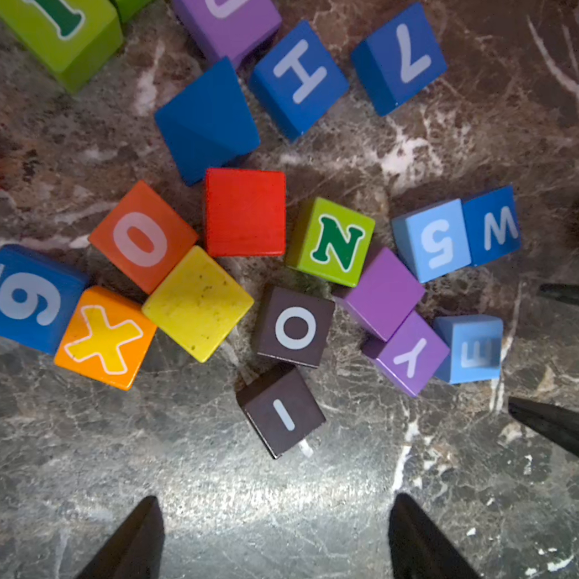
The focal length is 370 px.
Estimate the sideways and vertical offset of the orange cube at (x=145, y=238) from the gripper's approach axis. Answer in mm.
left: 49, then up: 45
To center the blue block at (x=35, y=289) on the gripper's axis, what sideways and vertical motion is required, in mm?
left: 86, then up: 32
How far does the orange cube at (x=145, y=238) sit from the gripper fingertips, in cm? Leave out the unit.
9.9
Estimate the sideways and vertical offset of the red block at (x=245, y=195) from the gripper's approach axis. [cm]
left: 1.1, then up: 6.0
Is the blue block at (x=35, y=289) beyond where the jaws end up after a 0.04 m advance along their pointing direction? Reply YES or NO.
YES
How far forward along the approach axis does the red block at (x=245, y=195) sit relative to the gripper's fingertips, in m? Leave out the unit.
0.074
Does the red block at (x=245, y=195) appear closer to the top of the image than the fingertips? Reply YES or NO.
YES
